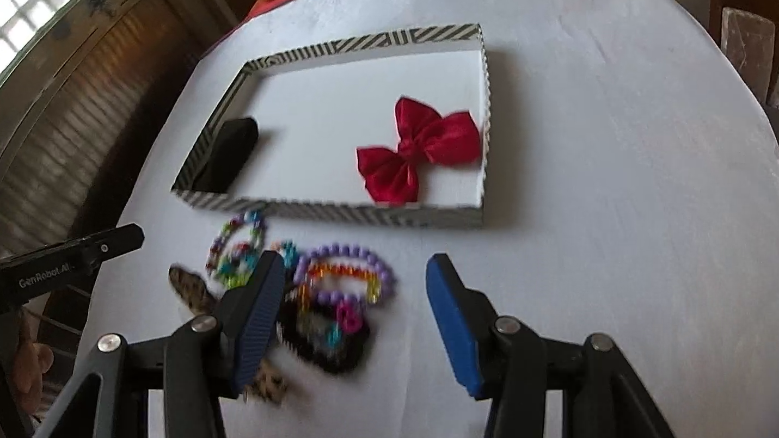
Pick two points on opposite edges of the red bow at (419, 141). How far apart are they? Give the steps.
True size ≈ 10.3 cm
Edge pixels: (364, 179), (464, 111)
Size in the image = √((464 − 364)² + (179 − 111)²) = 121 px
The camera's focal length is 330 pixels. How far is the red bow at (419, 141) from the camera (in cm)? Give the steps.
Distance from the camera = focal length × true size ÷ size in the image = 330 × 10.3 ÷ 121 = 28.1 cm
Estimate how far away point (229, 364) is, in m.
0.066
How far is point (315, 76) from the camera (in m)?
0.424
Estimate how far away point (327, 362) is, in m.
0.200
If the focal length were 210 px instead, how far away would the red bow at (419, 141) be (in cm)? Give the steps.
Distance from the camera = focal length × true size ÷ size in the image = 210 × 10.3 ÷ 121 = 17.9 cm
